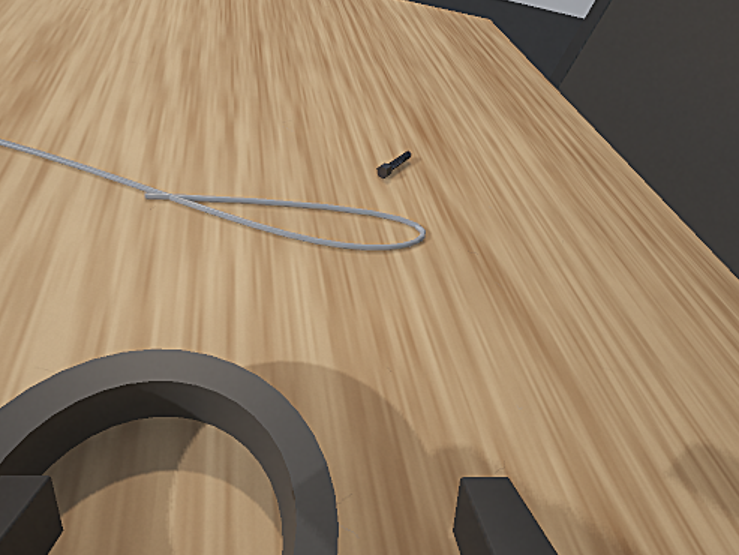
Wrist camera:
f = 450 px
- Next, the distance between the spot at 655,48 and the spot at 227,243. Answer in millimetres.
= 599
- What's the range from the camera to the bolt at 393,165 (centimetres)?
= 28.6
